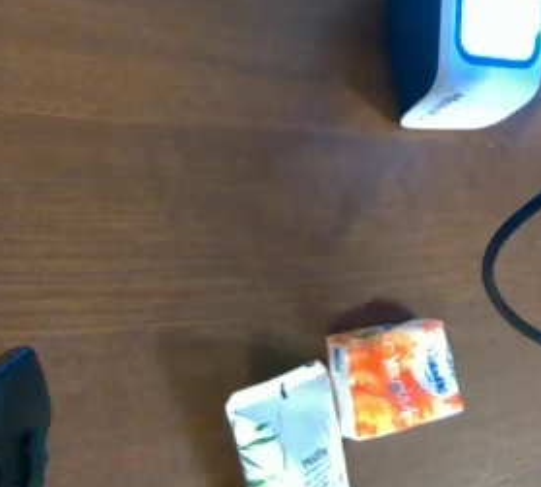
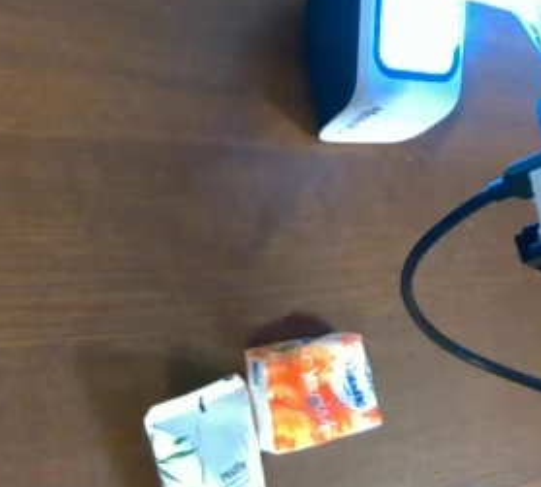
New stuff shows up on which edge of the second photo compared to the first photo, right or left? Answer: right
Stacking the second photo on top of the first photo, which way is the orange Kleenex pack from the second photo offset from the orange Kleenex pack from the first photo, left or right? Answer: left
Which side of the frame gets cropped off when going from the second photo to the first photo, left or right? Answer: right
